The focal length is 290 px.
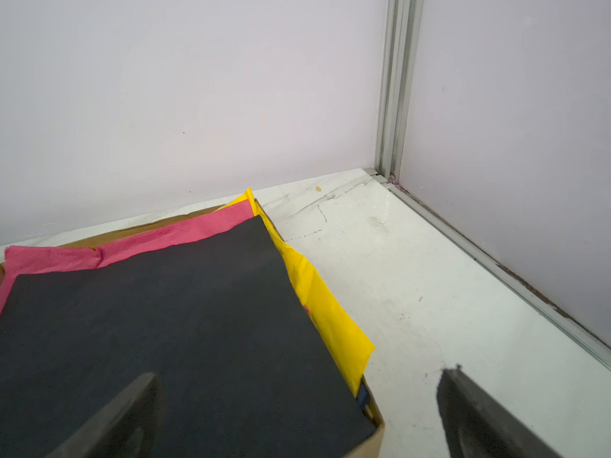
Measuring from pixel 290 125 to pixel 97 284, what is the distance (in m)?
0.30

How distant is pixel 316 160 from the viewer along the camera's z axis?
1.510 feet

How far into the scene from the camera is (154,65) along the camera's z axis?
0.32 metres

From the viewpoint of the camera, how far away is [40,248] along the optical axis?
22.1cm

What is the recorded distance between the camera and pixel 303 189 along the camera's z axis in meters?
0.41

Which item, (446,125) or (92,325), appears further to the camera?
(446,125)

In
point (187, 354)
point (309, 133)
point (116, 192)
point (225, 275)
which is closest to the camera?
point (187, 354)

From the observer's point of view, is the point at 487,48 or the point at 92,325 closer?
the point at 92,325

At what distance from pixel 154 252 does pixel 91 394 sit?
111 millimetres

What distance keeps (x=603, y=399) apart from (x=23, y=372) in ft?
1.14

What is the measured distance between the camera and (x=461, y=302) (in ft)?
0.83

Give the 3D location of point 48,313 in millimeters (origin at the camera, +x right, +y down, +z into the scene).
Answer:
(-175, 53, 195)

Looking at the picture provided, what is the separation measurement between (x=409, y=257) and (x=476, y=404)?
8.89 inches

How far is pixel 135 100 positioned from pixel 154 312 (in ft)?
0.85

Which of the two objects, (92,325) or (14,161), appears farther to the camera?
(14,161)

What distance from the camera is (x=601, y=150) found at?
24.2 cm

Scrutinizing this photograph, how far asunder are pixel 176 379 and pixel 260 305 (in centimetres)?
6.2

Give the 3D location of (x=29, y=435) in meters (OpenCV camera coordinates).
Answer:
(-0.133, 0.093, 0.139)

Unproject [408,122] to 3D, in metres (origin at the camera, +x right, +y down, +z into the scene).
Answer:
(0.156, -0.153, 0.445)

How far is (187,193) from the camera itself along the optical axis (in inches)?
16.21

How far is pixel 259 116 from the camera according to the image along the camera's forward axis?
0.40 m

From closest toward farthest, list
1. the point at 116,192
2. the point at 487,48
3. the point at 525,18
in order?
the point at 525,18 < the point at 487,48 < the point at 116,192

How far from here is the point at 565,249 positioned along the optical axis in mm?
287
